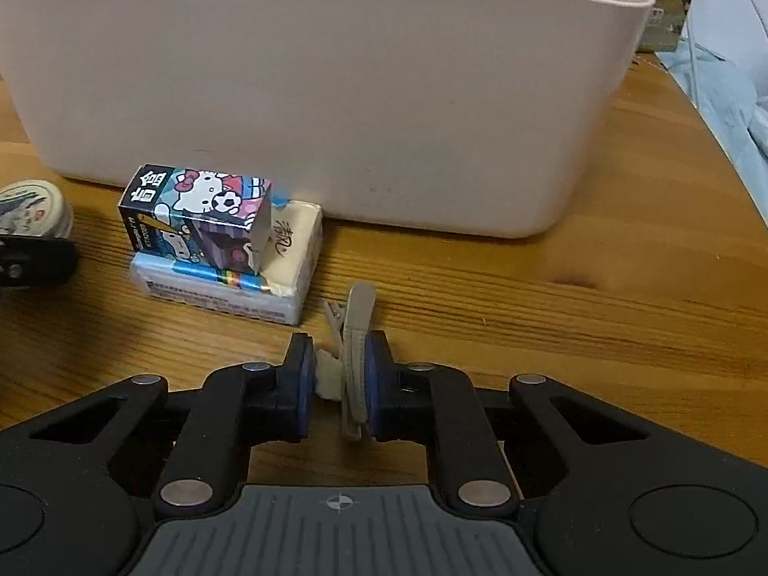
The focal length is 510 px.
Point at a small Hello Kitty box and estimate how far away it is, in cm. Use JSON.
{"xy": [198, 216], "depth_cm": 16.1}
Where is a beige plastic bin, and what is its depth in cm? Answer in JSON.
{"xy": [408, 61], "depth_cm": 15.0}
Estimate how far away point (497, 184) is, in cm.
18.5
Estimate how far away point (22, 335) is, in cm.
17.4
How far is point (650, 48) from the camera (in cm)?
40.2
